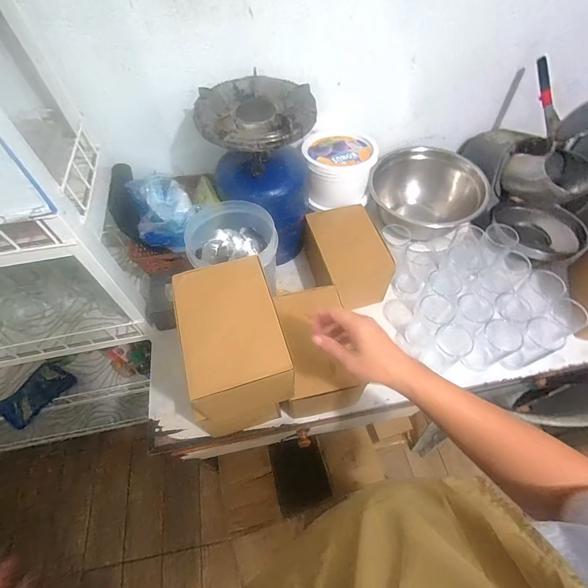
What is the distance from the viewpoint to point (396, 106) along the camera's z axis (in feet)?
2.728

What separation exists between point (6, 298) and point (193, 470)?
918 millimetres

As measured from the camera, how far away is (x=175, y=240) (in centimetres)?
68.2

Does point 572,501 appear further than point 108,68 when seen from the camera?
No

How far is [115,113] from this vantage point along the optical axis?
0.698m

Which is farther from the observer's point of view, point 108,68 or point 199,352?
point 108,68

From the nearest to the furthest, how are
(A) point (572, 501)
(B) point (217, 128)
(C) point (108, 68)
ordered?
(A) point (572, 501) < (B) point (217, 128) < (C) point (108, 68)

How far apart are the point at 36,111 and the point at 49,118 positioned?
0.075ft

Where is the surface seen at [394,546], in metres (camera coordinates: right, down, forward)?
(0.068, 0.171, 0.216)

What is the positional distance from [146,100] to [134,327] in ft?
1.630

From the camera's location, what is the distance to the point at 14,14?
479 mm

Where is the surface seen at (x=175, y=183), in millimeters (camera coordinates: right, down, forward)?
(-291, -271, 805)

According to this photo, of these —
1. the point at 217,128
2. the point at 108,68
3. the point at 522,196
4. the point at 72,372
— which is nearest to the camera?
the point at 217,128

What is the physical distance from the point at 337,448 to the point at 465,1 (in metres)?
1.108

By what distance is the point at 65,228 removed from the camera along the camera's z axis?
1.601ft

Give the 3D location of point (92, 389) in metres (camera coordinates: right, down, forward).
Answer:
(-0.633, 0.300, 1.012)

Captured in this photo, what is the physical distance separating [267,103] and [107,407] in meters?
1.318

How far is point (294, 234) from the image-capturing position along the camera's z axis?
0.778m

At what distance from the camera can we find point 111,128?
717 mm

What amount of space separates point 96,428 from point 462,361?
1.360 m

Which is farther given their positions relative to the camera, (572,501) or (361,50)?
(361,50)

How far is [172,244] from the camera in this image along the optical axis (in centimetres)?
68.5

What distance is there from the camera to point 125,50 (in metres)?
0.618
